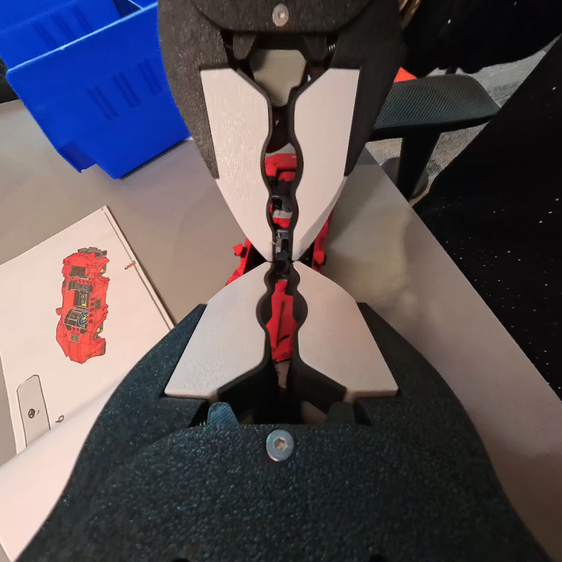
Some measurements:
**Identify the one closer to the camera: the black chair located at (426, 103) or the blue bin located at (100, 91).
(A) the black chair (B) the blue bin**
(B) the blue bin

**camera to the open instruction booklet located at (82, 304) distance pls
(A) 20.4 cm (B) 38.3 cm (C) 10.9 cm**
(A) 20.4 cm

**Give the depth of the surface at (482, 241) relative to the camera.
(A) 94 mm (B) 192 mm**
(B) 192 mm

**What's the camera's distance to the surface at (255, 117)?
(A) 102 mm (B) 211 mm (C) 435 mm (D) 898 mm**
(A) 102 mm

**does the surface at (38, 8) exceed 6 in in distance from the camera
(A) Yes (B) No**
(A) Yes

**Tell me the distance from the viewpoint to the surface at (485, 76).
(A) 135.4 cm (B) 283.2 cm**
(A) 135.4 cm

